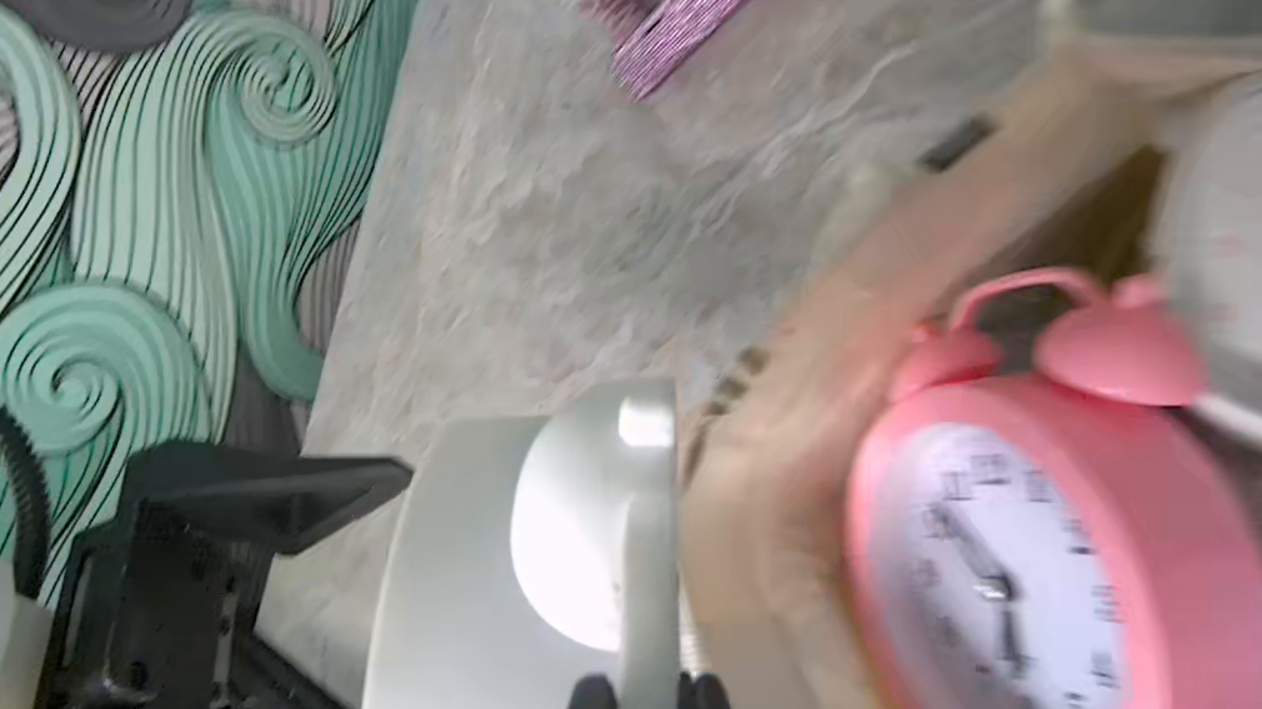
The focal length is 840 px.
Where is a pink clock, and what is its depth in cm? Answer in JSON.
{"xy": [1065, 582], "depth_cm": 20.7}
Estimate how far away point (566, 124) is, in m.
0.659
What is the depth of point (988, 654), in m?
0.228
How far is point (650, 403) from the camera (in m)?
0.108
